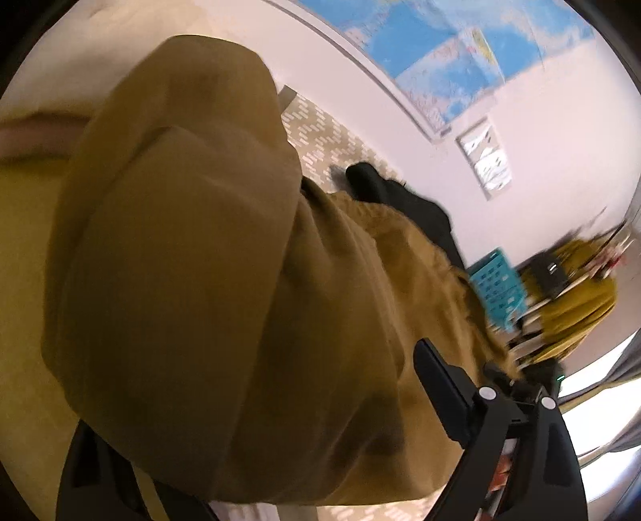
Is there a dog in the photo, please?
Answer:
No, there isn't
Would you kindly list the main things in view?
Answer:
In view are a large brown cloth, black gripper parts, a blue basket, a map on a white wall, a small wall panel and a grey curtain by a bright window.
If you stretched a string from the point at (375, 147) straight to the point at (363, 177), how long would it be?
Answer:
0.154 m
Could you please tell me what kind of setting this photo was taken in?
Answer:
Indoors, in a room
Work out how much farther the point at (378, 166) lies from the camera than the point at (363, 177) does.
Answer:
0.124 m
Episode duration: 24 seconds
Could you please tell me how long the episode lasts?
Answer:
The episode lasts 24 seconds.
camera to the point at (400, 200) distance pls
Answer:
0.321 m
Estimate the real-world distance between the point at (400, 200) and the point at (294, 114).
Answer:
0.198 m
